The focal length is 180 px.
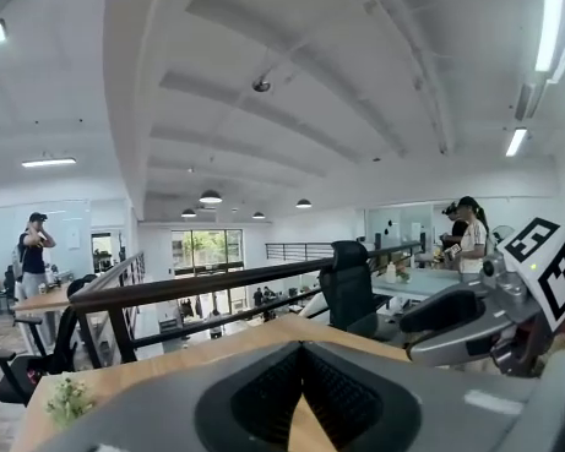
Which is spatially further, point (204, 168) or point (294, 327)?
point (204, 168)

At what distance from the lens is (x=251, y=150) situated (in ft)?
16.639

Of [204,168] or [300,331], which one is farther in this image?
[204,168]

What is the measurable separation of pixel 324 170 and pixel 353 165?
1.129 metres

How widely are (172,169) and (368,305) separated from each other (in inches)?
238.34

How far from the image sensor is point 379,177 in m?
5.457

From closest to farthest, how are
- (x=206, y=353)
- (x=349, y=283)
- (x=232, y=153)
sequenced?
(x=206, y=353), (x=349, y=283), (x=232, y=153)

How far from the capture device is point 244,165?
5851mm

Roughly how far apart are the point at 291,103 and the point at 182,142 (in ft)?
8.666

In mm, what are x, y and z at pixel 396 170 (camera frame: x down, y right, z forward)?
(-1791, 3417, 5043)

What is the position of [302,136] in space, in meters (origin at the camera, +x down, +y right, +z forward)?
(-2.250, 0.453, 4.495)

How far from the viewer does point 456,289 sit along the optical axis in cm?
15.6

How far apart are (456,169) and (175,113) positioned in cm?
668.9

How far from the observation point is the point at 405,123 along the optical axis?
3.416 meters

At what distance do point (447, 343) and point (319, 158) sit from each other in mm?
6186

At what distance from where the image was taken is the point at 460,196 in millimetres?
3675

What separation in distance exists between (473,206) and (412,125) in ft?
10.127

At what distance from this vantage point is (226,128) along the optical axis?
407.1 cm

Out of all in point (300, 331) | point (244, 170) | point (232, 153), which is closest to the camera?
point (300, 331)

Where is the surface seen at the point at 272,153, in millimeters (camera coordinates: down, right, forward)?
(-2146, -308, 5451)

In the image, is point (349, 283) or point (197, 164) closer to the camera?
point (349, 283)

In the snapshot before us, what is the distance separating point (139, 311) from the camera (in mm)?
2512

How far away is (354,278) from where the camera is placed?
1.097m
